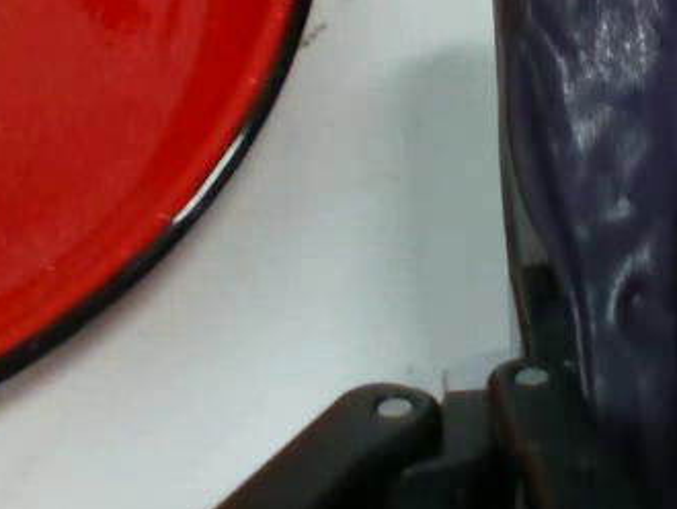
**Question:** Please report the distance between the lens and the red plate near (87, 216).
Options: 18 cm | 48 cm | 29 cm
**Answer:** 29 cm

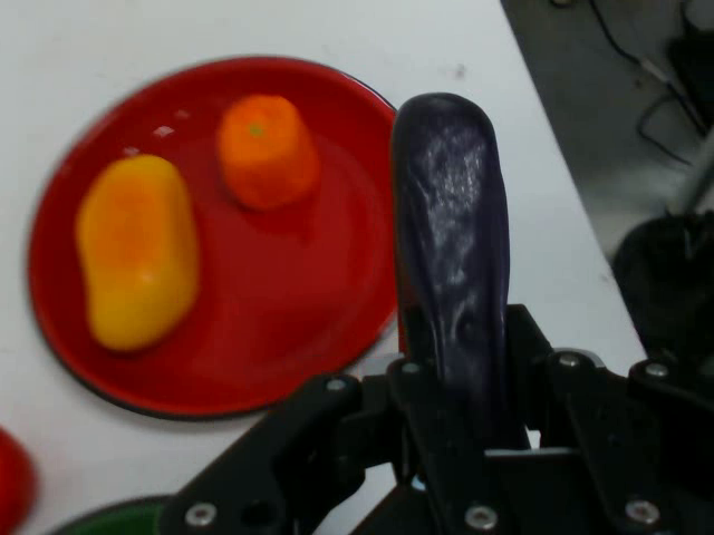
**Question:** Please report the distance between the lens and the purple eggplant near (452, 241).
Options: 9 cm | 18 cm
**Answer:** 18 cm

